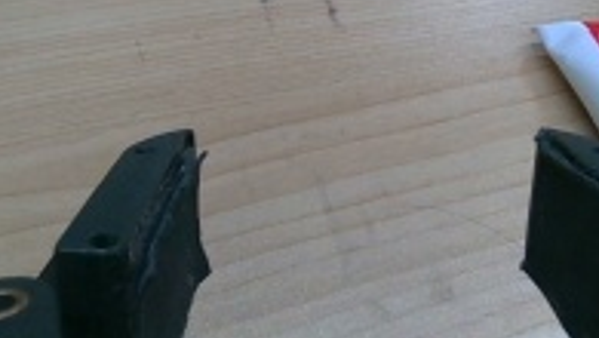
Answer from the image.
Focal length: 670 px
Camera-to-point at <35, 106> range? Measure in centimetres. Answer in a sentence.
It's roughly 19.6 centimetres from the lens.
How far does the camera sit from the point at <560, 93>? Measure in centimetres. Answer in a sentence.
I'd say 20.1 centimetres.
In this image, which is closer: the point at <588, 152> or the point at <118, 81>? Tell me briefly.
The point at <588, 152>.
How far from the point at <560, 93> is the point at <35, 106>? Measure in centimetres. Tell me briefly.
About 15.7 centimetres.
